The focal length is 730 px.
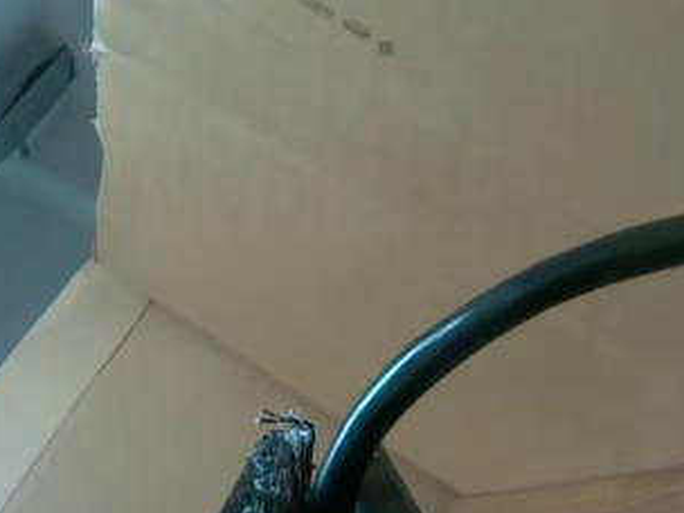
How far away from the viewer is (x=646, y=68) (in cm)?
41.5

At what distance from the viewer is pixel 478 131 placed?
52.1 cm

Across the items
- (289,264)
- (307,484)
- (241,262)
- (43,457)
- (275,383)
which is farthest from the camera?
(275,383)

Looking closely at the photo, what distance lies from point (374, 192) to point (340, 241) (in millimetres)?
116

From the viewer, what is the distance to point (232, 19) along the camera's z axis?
0.548m

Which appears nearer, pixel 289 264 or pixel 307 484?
pixel 307 484

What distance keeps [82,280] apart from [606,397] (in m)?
0.895

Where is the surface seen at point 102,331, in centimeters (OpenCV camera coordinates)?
(-40.8, 12.7, 125.8)

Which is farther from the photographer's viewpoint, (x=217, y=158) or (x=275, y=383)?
(x=275, y=383)

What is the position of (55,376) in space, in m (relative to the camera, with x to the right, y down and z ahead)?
(-0.472, 0.196, 1.218)

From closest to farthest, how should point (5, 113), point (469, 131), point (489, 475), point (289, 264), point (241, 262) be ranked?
1. point (469, 131)
2. point (289, 264)
3. point (241, 262)
4. point (489, 475)
5. point (5, 113)

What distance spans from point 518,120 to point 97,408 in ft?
3.150

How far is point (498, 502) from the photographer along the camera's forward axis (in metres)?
1.140

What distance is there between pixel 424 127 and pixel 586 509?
0.606 meters

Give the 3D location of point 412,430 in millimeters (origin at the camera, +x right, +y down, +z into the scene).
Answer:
(105, 255, 1101)

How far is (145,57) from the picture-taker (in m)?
0.650

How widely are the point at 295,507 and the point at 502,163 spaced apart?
1.602 ft

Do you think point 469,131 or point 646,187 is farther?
point 469,131

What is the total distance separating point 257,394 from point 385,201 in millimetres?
743

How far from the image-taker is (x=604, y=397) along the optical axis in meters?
0.754

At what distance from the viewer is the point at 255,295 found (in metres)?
0.988

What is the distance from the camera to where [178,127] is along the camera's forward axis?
0.724m

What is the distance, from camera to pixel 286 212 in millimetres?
757
